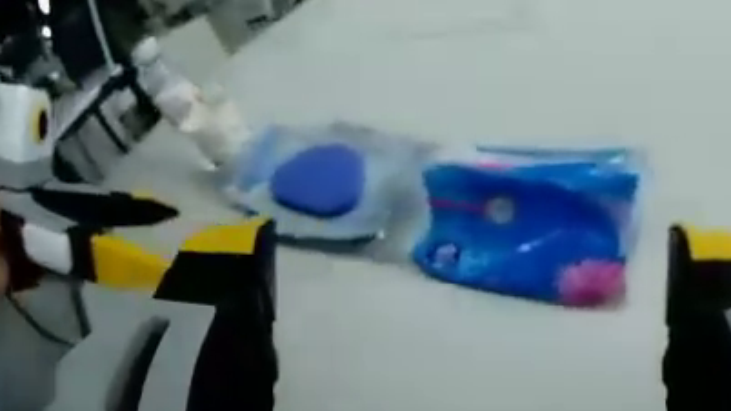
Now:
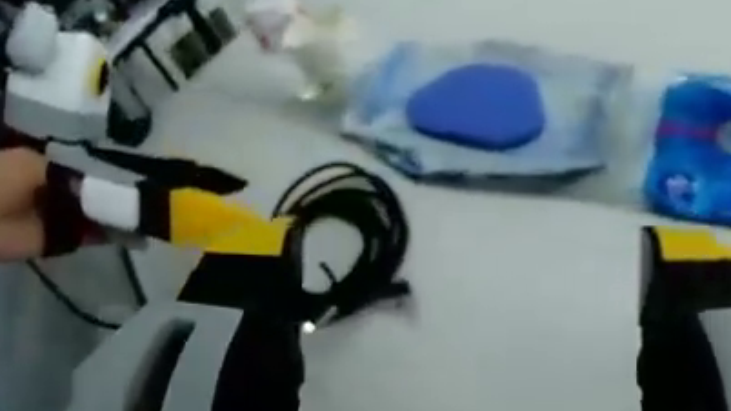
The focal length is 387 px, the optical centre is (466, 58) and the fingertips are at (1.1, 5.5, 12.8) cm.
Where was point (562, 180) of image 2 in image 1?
[355, 245]
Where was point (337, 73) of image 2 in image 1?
[223, 152]
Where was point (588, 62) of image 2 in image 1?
[407, 142]
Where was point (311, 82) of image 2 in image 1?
[207, 159]
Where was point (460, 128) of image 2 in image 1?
[300, 198]
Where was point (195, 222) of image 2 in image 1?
[117, 266]
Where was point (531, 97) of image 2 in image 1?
[355, 173]
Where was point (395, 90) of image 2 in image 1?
[267, 165]
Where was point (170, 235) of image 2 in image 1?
[96, 278]
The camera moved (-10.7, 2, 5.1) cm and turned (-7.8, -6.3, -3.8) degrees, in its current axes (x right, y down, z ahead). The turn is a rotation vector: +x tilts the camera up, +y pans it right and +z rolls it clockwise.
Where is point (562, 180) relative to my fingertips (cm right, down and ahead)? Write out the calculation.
In image 1: (355, 245)
Lens distortion: too large to triangulate
Depth by eye ≈ 19.9 cm
Right of the camera ≈ 5.2 cm
Down from the camera ≈ 6.7 cm
From the fingertips = (right, down, depth) − fingertips = (5.2, 6.7, 19.9) − (1.1, 5.5, 12.8) = (4.1, 1.2, 7.1) cm
Between the fingers? no
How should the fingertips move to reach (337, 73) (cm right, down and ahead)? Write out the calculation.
In image 1: (223, 152)
Lens distortion: too large to triangulate
Depth by eye ≈ 31.3 cm
Right of the camera ≈ -10.9 cm
Down from the camera ≈ 1.3 cm
From the fingertips = (right, down, depth) − fingertips = (-10.9, 1.3, 31.3) − (1.1, 5.5, 12.8) = (-12.0, -4.2, 18.5) cm
Between the fingers? no
